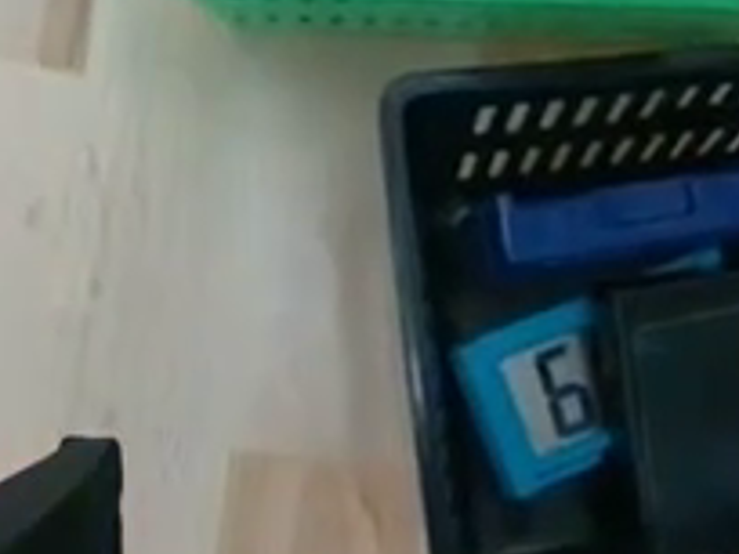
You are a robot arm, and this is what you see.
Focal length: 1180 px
Prompt: the camera and the spot at (664, 410) more than 20 in apart?
[1] No
[2] Yes
Response: 1

Prompt: Where along the depth axis is the spot at (153, 99), counting from the camera?
[1] 2.9 in
[2] 5.5 in
[3] 10.5 in
[4] 19.9 in
Response: 3

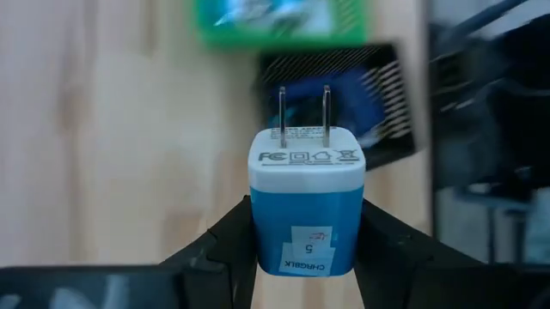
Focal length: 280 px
Prompt: the camera and the spot at (418, 229) more than 6 in apart?
[1] No
[2] Yes
Response: 2

Prompt: Where along the depth axis is the spot at (141, 92), counting from the camera?
[1] 8.6 in
[2] 13.0 in
Response: 1

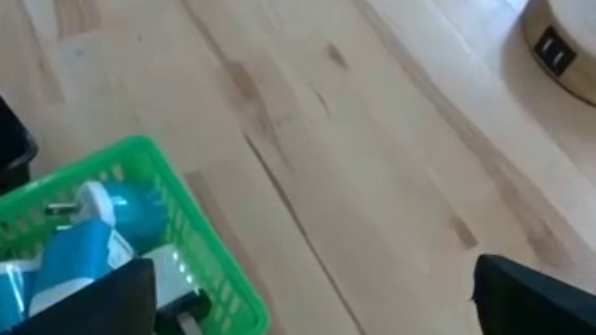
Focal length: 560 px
Prompt: the camera and the spot at (26, 103) more than 5.7 in apart?
[1] Yes
[2] No
Response: 1

Prompt: Where along the depth axis is the spot at (542, 226), counting from the camera?
[1] 24.6 in
[2] 12.8 in
Response: 2

